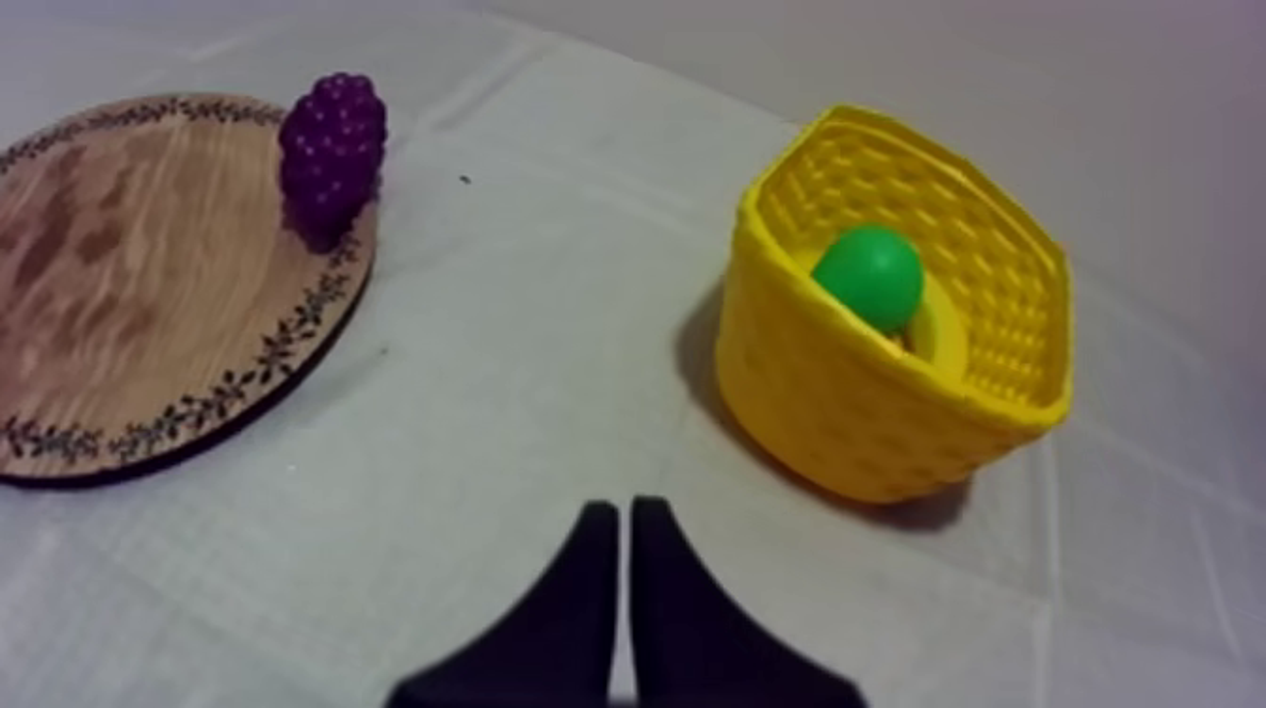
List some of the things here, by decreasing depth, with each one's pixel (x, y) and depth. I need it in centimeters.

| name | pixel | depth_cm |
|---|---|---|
| green ball | [875, 272] | 40.0 |
| purple toy grapes | [332, 140] | 34.0 |
| round wooden board | [157, 290] | 30.9 |
| yellow woven basket | [844, 407] | 30.0 |

